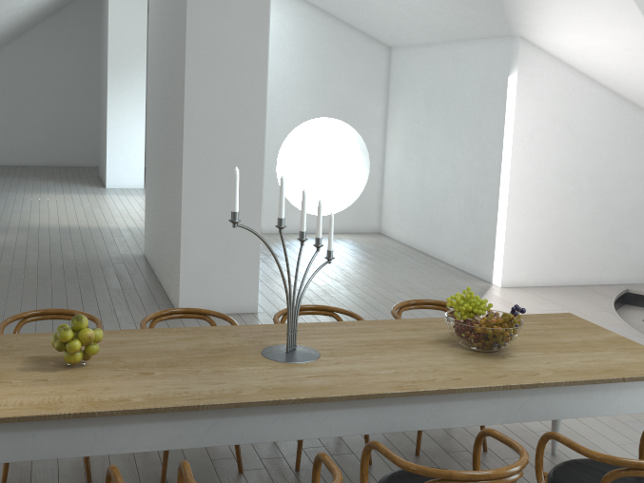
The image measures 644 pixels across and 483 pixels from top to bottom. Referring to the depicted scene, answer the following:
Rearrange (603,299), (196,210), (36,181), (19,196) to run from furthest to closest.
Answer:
(36,181) > (19,196) > (603,299) > (196,210)

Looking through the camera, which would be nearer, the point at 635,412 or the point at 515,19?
the point at 635,412

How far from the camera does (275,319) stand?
15.4 ft

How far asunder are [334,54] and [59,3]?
27.1 feet

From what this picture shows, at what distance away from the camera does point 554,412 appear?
3709 millimetres

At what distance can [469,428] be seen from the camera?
5.17 metres

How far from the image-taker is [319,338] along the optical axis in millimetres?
4059

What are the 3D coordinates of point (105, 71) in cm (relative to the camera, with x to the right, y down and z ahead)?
(-415, -325, 1587)

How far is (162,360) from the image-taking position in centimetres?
362

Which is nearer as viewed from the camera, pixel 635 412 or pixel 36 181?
pixel 635 412

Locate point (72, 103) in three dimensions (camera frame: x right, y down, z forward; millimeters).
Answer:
(-5718, -3173, 19016)

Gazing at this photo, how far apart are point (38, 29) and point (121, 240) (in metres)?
9.98

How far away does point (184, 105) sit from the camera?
6977mm

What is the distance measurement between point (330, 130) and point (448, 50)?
893 centimetres

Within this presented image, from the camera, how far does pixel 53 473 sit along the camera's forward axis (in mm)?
4276

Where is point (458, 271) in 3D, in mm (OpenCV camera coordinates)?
(1548, 338, 9716)

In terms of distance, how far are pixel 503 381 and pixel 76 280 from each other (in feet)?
18.8

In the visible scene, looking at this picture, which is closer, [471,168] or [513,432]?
[513,432]

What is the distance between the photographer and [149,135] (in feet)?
30.2

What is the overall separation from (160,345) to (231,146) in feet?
11.7

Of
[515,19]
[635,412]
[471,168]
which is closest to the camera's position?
[635,412]

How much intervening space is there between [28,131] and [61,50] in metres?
1.99

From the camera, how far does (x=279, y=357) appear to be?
12.2 ft
